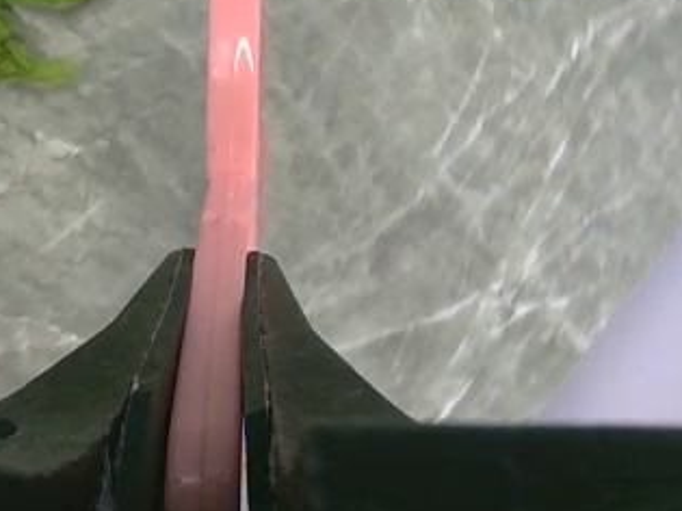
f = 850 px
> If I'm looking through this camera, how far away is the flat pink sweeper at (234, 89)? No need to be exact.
approx. 6 inches
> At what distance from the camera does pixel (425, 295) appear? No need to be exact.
approx. 16 inches
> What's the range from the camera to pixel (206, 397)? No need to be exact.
approx. 4 inches
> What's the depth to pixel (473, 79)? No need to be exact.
approx. 16 inches
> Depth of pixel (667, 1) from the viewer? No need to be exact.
approx. 18 inches
